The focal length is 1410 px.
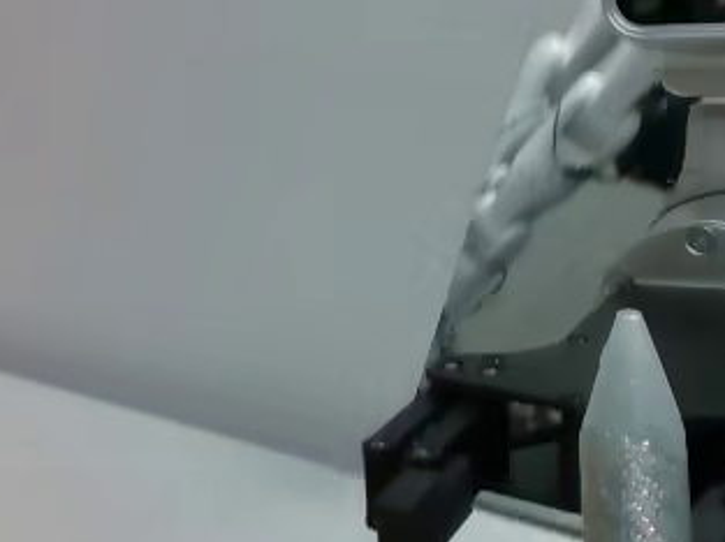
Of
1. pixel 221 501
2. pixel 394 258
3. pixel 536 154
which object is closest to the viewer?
pixel 221 501

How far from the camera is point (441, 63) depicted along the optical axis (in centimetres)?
72.1

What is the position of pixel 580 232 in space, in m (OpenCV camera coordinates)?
(0.399, -0.070, 2.603)

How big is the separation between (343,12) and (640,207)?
1.945 meters

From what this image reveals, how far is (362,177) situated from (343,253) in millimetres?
43

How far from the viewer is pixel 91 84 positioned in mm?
717

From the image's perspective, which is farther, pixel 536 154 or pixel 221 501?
pixel 536 154

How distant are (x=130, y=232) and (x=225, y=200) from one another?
0.176 ft

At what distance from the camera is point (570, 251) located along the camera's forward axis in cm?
261.3

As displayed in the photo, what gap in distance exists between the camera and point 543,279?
2.626 metres

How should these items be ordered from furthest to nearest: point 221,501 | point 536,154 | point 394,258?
point 536,154, point 394,258, point 221,501

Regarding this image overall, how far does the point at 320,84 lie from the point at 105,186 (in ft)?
0.410

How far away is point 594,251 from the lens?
8.571 ft

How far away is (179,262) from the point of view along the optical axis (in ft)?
2.452

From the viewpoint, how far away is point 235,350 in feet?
2.504

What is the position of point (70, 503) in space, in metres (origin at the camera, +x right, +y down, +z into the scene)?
(-0.129, 0.103, 0.619)

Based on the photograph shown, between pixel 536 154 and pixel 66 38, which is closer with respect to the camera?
pixel 66 38

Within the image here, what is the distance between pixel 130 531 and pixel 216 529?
4.3 centimetres

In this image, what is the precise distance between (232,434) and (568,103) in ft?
3.888

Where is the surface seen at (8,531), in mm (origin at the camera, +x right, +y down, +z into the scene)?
(-147, 108, 583)

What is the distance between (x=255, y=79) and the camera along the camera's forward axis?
720 millimetres

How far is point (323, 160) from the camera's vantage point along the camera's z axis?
0.734m
